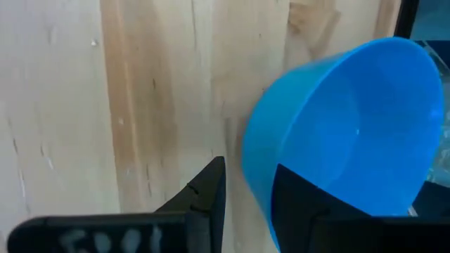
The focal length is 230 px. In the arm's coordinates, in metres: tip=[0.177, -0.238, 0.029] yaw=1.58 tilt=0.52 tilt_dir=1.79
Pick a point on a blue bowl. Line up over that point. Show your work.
Blue bowl: pixel (346, 119)
Going straight down, the gripper lands at: (246, 167)
Gap right in the image ≈ 0.080 m
Gap up in the image ≈ 0.014 m
Image right, in the arm's axes = (cos(yaw), sin(yaw)) = (cos(1.58), sin(1.58)) = (-0.009, 1.000)
Image up, in the arm's axes = (-sin(yaw), cos(yaw)) = (-1.000, -0.009)
Move = gap right × image right + gap up × image up = 0.080 × (-0.009, 1.000) + 0.014 × (-1.000, -0.009) = (-0.015, 0.080) m
New position = tip + move = (0.177, -0.238) + (-0.015, 0.080) = (0.162, -0.158) m
Length of the move = √((-0.015)² + 0.080²) = 0.081 m
Already lined up (within 0.02 m)? 0.081 ≥ 0.02, so no
